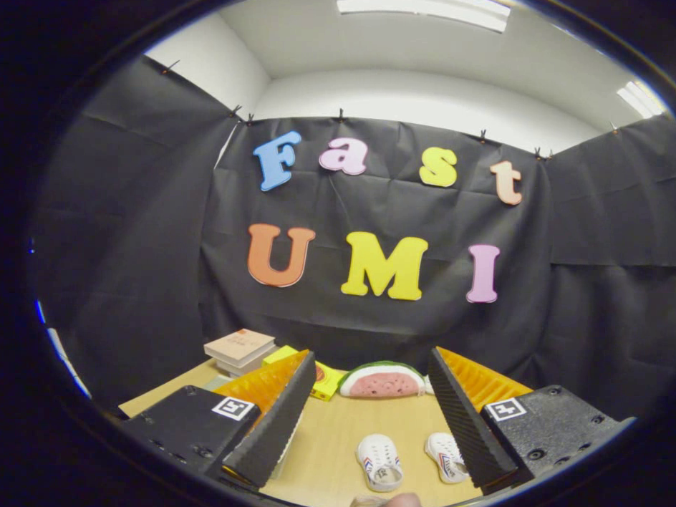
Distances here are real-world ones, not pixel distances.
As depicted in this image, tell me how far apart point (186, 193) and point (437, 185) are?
124.7 centimetres

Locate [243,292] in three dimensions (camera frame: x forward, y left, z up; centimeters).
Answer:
(102.4, 45.5, -20.6)

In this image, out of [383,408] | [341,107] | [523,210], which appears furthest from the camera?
[341,107]

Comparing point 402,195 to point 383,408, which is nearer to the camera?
point 383,408

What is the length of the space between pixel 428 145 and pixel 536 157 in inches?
30.88

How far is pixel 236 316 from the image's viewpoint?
3.306 ft

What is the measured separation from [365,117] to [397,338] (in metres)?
1.345

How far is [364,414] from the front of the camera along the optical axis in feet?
1.777

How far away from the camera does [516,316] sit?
838 millimetres

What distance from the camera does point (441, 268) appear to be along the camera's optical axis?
95.1 centimetres

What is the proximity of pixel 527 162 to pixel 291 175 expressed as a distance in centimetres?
137.0

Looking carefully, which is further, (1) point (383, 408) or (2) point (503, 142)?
(2) point (503, 142)

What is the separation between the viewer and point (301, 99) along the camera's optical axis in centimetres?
120.2

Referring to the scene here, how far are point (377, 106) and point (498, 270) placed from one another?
1.271m

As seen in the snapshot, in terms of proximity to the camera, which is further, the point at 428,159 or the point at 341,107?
the point at 341,107

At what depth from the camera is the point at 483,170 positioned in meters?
0.967

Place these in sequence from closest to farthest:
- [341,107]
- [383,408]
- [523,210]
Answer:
[383,408] → [523,210] → [341,107]

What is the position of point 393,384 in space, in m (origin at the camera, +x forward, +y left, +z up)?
(0.633, -0.164, -0.498)

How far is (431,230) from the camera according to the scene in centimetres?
97.4

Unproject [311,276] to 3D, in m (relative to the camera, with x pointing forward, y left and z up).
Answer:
(1.020, 0.118, -0.113)

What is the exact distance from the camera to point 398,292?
3.160ft

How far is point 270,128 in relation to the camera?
1.137 m

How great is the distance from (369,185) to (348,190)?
0.102 metres
